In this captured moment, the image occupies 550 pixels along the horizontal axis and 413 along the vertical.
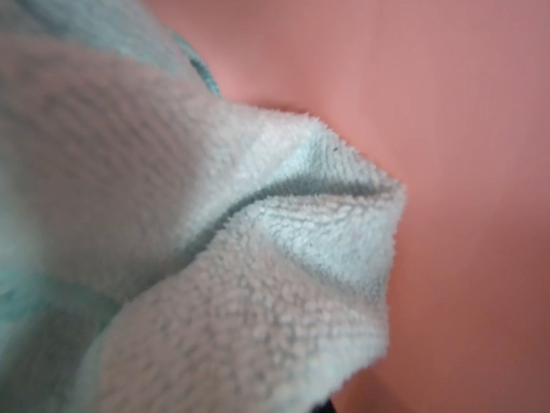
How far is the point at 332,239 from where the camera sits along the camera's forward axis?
2.82 inches

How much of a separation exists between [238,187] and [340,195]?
0.03m

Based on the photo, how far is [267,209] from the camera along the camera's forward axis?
0.242 ft

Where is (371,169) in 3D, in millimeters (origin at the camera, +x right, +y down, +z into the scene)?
(29, -10, 71)

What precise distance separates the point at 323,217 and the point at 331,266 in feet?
0.05

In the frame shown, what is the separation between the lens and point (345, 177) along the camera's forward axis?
7.4 centimetres

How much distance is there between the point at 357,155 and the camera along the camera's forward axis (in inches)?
2.86

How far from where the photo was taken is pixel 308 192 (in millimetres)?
78

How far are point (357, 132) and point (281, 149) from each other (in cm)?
2.3

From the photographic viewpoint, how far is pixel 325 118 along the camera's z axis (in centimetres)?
7.6

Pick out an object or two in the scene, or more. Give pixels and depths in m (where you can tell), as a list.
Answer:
- pale aqua cloth (224, 232): 0.074 m
- pink inner wall (498, 179)

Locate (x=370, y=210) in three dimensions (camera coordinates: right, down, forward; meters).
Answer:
(0.029, 0.001, 0.073)

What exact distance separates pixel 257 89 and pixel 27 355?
0.325ft

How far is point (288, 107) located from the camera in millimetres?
83

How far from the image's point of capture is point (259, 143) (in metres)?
0.07
